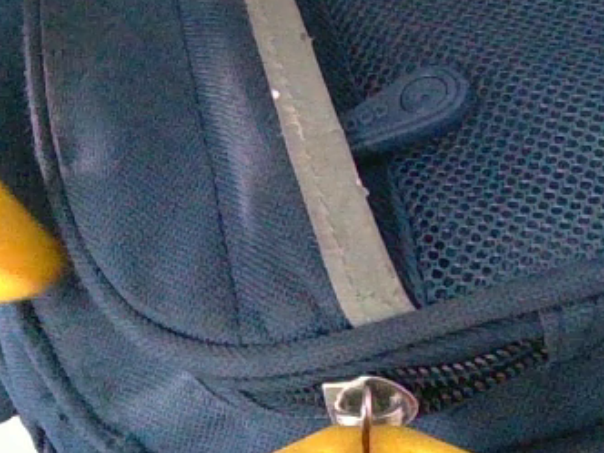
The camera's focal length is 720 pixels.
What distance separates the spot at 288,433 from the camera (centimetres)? The spot at 288,433 sits about 11.7 cm away.
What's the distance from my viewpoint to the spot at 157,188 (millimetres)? Close to 126 mm.
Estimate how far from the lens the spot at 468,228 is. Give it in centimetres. Approximately 10.5 cm.
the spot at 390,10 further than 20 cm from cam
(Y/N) N
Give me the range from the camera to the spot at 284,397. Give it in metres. I'd say 0.111 m.
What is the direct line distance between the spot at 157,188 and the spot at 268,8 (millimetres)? About 37 mm, straight-line.
